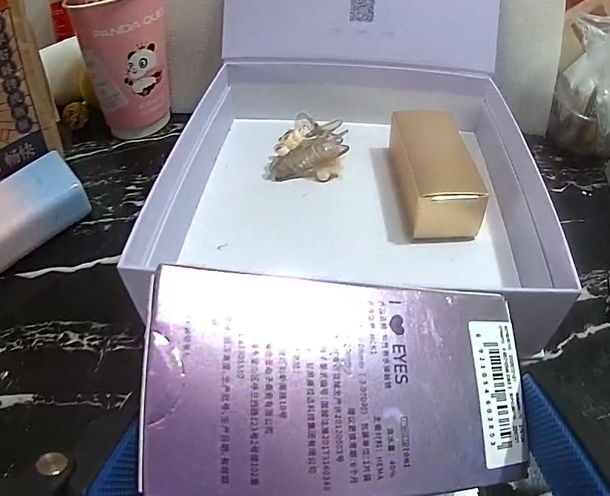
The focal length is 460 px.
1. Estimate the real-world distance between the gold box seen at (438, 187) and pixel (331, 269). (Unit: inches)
3.2 inches
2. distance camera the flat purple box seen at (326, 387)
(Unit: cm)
9.2 centimetres
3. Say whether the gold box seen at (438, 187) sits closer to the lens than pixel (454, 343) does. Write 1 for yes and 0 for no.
0
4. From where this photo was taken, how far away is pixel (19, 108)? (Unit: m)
0.287 metres
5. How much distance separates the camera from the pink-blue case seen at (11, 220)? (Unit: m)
0.266 metres
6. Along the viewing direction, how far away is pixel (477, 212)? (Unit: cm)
26.6 centimetres
